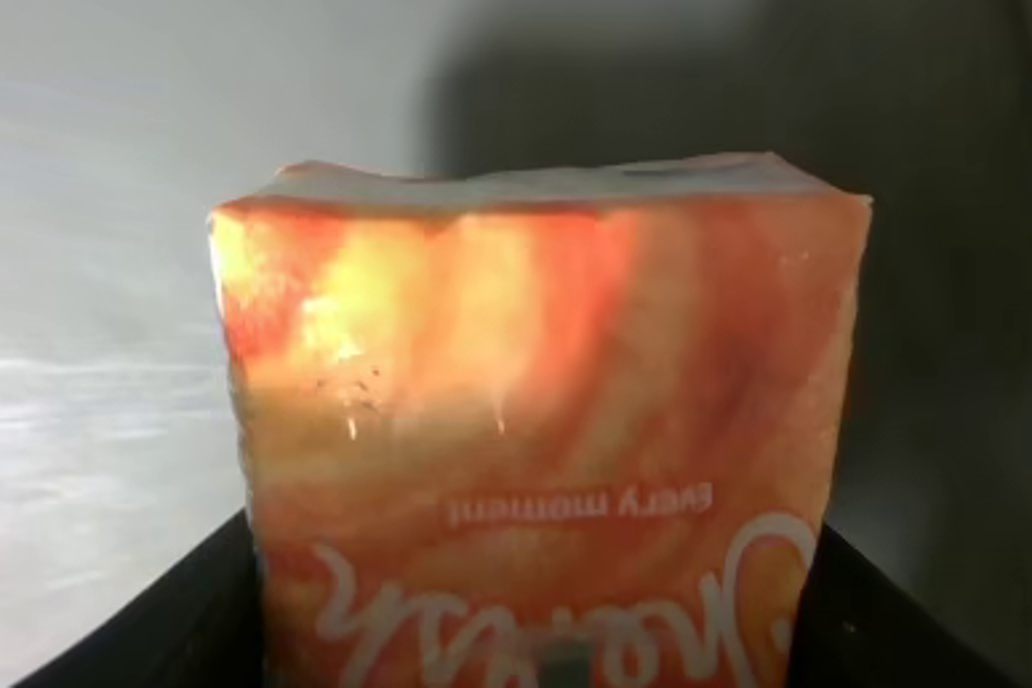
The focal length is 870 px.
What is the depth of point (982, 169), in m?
0.120
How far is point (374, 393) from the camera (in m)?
0.066
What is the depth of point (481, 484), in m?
0.067
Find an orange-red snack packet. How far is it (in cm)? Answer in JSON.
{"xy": [542, 348], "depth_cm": 6.5}
